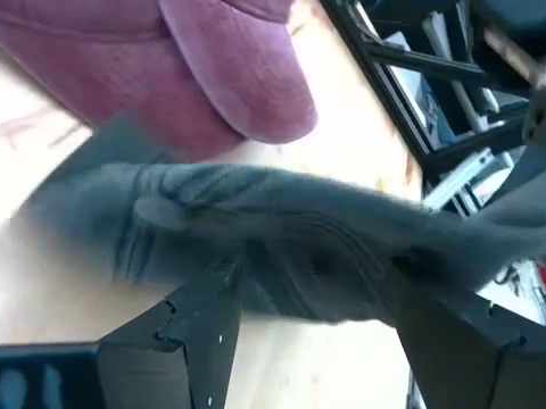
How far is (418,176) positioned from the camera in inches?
22.89

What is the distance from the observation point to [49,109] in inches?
7.22

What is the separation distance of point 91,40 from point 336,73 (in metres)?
0.34

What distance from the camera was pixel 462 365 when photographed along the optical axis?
0.230ft

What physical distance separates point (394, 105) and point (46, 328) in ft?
1.73

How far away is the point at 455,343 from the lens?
0.238 feet

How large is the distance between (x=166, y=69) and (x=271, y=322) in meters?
0.17

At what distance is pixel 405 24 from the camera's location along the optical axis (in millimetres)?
787

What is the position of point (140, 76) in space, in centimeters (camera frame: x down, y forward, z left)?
(-6.6, 19.2, 6.8)

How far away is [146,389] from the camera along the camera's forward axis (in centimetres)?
4.4

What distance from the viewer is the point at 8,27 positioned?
16.6cm

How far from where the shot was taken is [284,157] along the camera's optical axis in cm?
32.0

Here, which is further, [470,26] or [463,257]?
[470,26]

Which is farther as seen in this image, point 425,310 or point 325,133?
point 325,133

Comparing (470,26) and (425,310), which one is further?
(470,26)

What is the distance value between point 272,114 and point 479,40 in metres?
0.12

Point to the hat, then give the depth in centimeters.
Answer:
(295, 227), 11.4 centimeters

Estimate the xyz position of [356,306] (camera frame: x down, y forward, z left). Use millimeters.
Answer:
(33, 120, -28)
